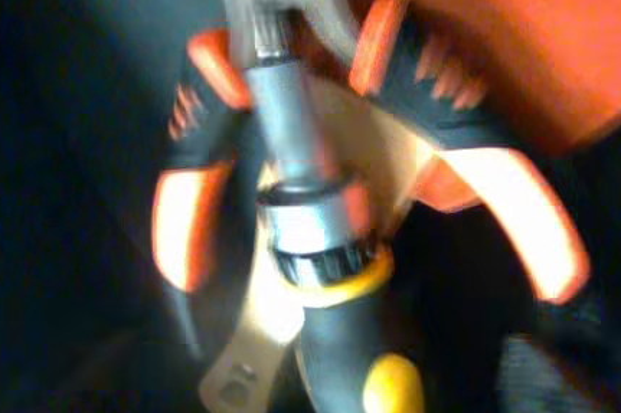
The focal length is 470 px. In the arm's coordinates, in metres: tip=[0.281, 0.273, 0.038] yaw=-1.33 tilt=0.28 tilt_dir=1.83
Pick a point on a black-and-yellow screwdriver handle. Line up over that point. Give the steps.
Black-and-yellow screwdriver handle: at (346, 347)
Spot straight below the gripper: (329, 333)
Error right in the image ≈ 0.005 m
Error up in the image ≈ -0.002 m
Image right, in the arm's axes = (cos(yaw), sin(yaw)) = (cos(-1.33), sin(-1.33)) = (0.238, -0.971)
Image up, in the arm's axes = (-sin(yaw), cos(yaw)) = (0.971, 0.238)
Move = error right × image right + error up × image up = 0.005 × (0.238, -0.971) + (-0.002) × (0.971, 0.238) = (-0.001, -0.005) m
Target = tip + move = (0.281, 0.273) + (-0.001, -0.005) = (0.280, 0.268) m
Distance to move = √((-0.001)² + (-0.005)²) = 0.005 m
Lined up before moving (within 0.02 m)? 0.005 < 0.02, so yes
